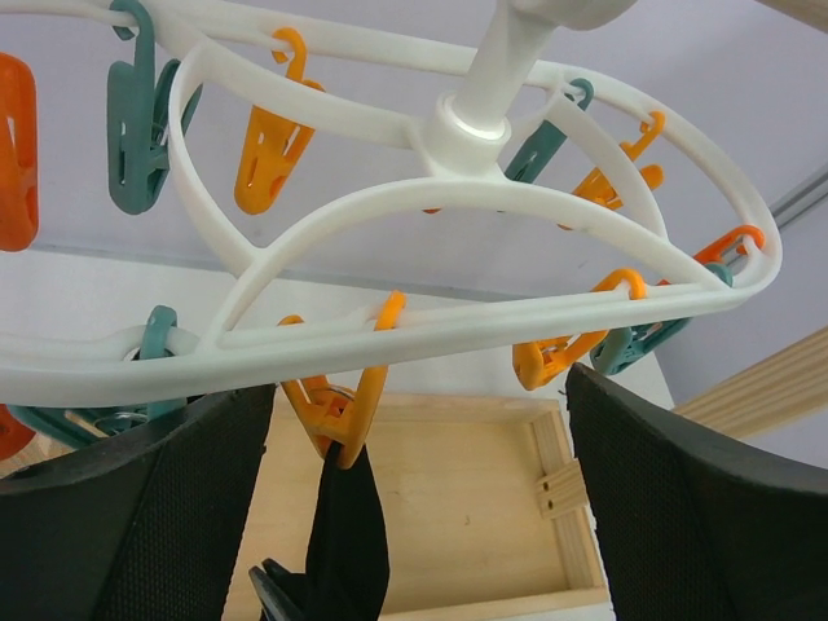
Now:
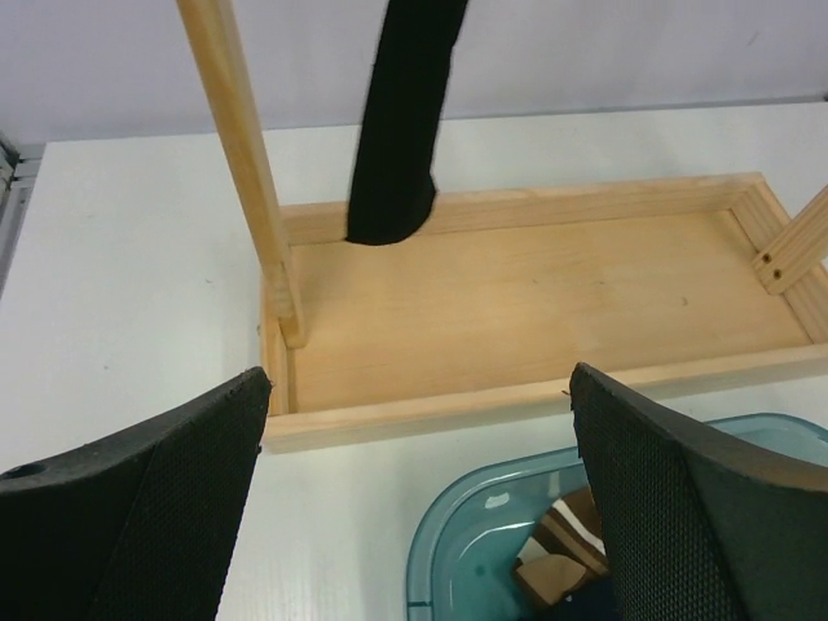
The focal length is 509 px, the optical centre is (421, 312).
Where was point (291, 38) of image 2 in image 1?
hidden
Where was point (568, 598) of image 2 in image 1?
out of view
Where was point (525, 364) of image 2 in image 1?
hidden
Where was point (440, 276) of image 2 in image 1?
hidden
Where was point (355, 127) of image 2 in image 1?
[197, 272]
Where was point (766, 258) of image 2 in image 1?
[546, 486]
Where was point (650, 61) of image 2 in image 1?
[495, 264]
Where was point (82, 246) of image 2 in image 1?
out of view
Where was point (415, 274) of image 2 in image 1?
hidden
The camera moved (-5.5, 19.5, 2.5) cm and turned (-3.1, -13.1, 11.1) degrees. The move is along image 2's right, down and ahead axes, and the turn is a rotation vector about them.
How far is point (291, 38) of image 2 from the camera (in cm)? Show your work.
Same point in image 1: hidden, so can't triangulate
Depth by eye ≈ 57.1 cm
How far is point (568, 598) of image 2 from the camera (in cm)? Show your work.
Same point in image 1: out of view, so can't triangulate
Depth by eye ≈ 36.6 cm
